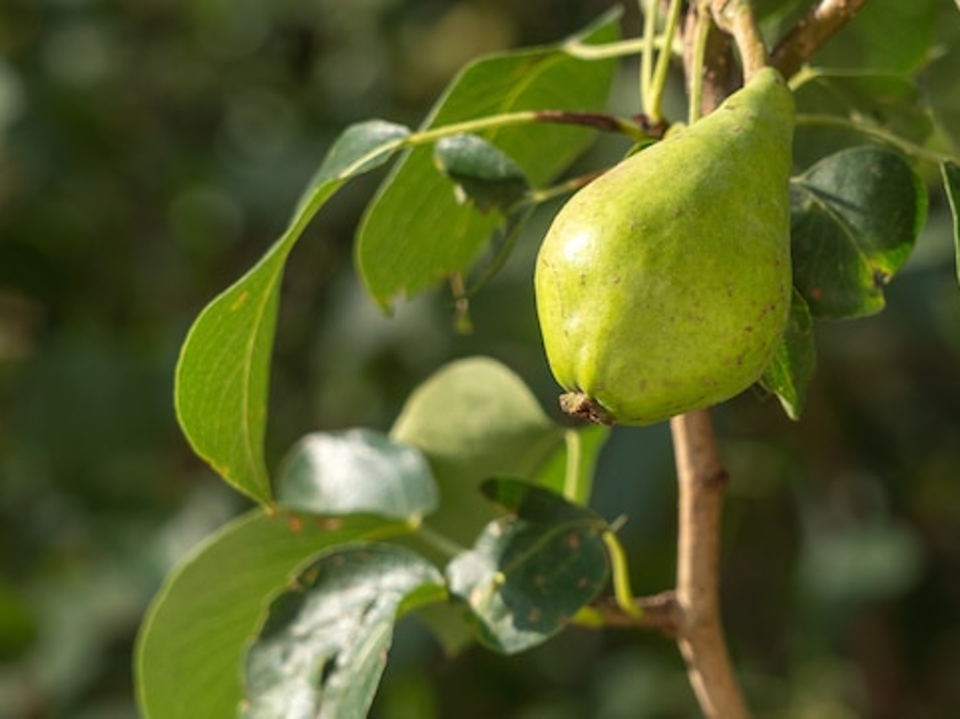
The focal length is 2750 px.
Whats the length of the pear near (x=674, y=267)
Report lengths in centimetres. Tell me briefly.
I'd guess 7.4 cm.
Need depth of the pear near (x=674, y=267) from the camera. Report lengths in centimetres. Tell me briefly.
It's about 51.2 cm away.
I'd like to know the distance between the green leaf near (x=251, y=329) and the leaf stem near (x=522, y=120). Report lengths in centimetres. Tell me briefly.
7.8 cm
how wide the pear near (x=674, y=267) is, in centimetres? Tell me briefly.
Looks like 4.7 cm.
